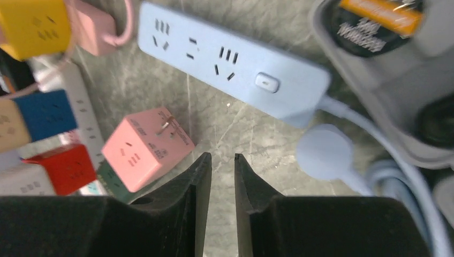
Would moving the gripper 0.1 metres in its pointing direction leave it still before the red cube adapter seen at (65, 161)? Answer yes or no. No.
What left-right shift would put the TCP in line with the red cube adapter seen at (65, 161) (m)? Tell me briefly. Something like 0.223 metres left.
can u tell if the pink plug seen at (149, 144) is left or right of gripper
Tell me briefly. Left, judging by the image.
